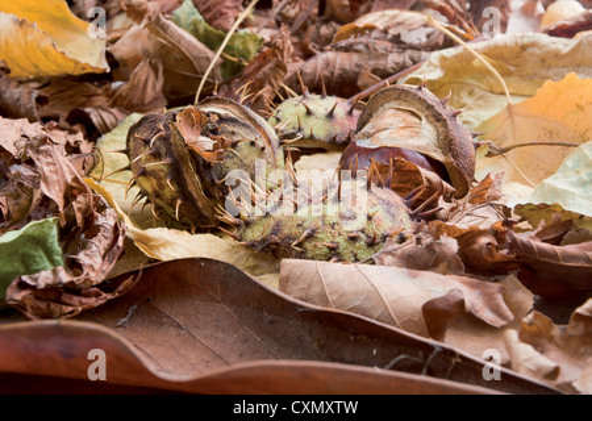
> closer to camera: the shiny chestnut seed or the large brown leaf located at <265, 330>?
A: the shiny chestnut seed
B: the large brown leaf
B: the large brown leaf
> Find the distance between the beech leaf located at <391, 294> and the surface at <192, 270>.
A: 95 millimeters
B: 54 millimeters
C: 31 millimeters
B: 54 millimeters
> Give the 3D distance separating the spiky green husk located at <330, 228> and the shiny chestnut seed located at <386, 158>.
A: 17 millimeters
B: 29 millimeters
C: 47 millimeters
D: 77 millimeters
C: 47 millimeters
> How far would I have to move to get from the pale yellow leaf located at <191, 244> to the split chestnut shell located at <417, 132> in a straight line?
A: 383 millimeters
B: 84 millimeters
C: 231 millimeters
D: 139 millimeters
B: 84 millimeters
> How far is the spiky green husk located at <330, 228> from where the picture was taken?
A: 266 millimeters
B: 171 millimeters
A: 266 millimeters
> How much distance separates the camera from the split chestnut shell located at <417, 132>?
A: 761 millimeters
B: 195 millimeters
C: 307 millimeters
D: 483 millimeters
C: 307 millimeters
